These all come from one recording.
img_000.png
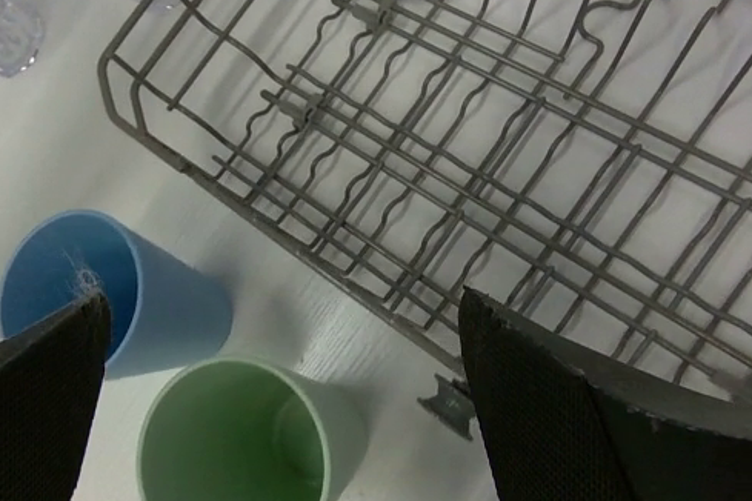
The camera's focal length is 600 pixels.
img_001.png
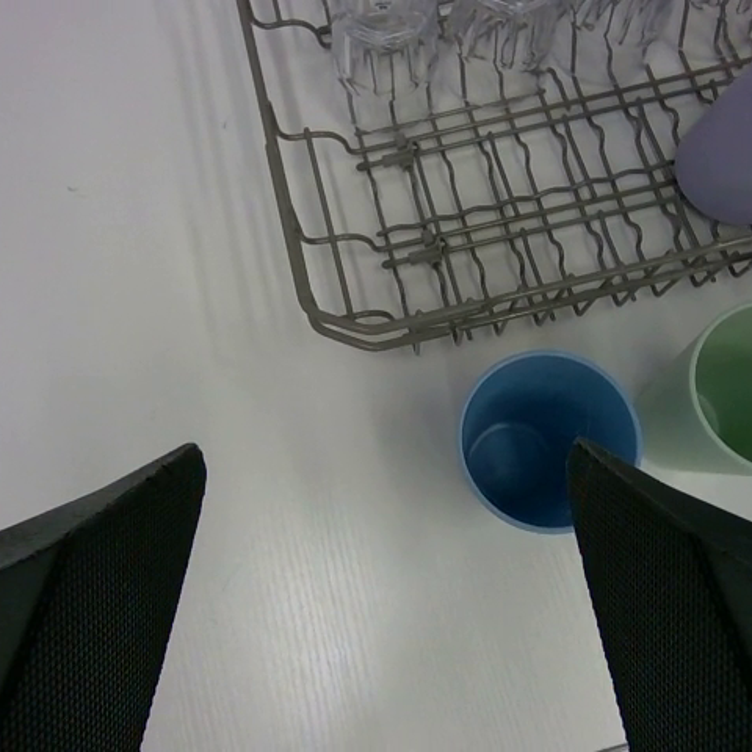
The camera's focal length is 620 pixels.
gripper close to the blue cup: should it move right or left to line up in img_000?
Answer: Left
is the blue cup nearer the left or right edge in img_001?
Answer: Right
